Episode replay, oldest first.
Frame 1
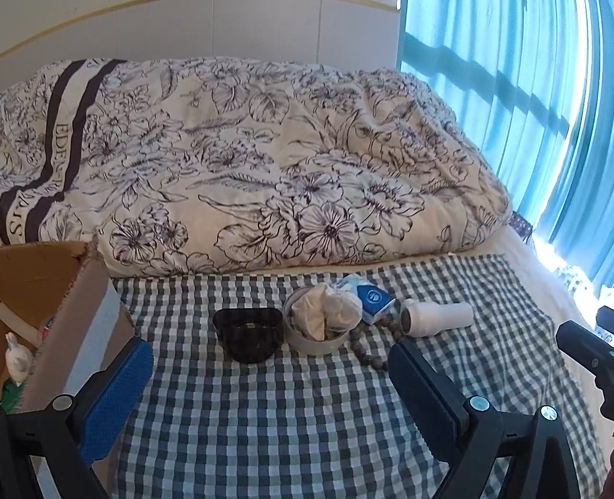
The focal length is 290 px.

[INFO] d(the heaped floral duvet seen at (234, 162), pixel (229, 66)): 13.0 inches
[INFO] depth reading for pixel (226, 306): 13.8 inches
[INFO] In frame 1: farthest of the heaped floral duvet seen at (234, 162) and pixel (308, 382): the heaped floral duvet seen at (234, 162)
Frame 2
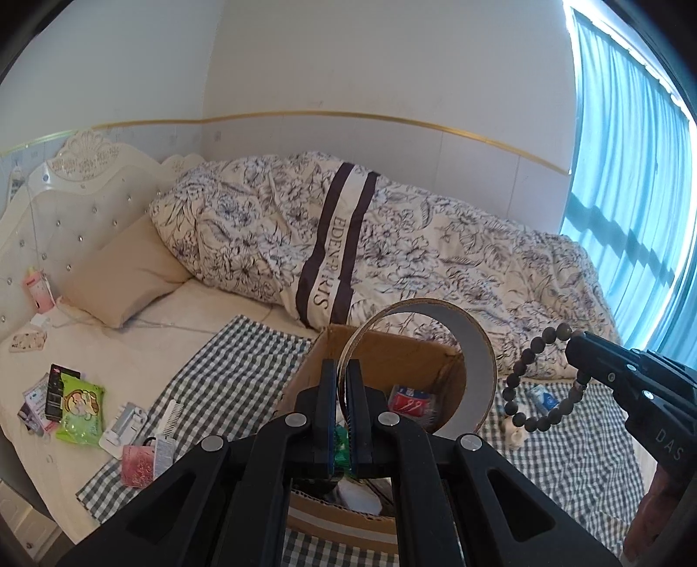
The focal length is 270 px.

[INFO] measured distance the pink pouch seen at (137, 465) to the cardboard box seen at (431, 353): 19.3 inches
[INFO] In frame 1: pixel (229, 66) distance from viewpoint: 23.3 inches
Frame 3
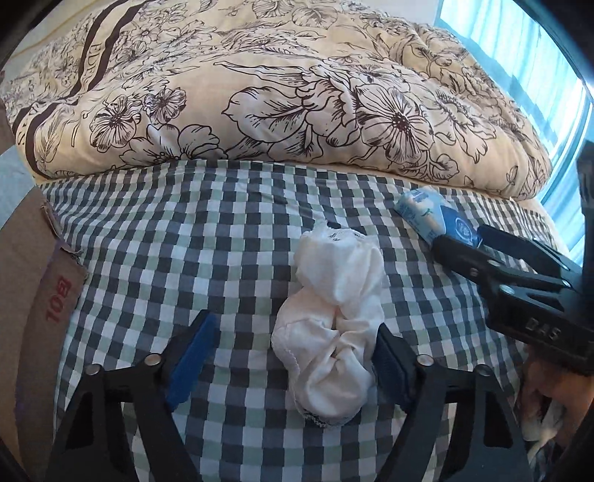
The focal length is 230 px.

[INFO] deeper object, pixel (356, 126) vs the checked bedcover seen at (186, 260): pixel (356, 126)
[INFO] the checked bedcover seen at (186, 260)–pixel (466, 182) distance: 11.4 inches
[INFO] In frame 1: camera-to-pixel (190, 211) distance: 14.9 inches
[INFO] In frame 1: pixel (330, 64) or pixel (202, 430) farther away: pixel (330, 64)
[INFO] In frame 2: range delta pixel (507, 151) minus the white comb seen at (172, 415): 22.4 inches
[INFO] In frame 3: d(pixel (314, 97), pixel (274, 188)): 3.5 inches
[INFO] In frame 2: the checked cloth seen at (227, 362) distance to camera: 19.3 inches
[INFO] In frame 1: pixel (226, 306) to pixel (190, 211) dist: 5.6 inches
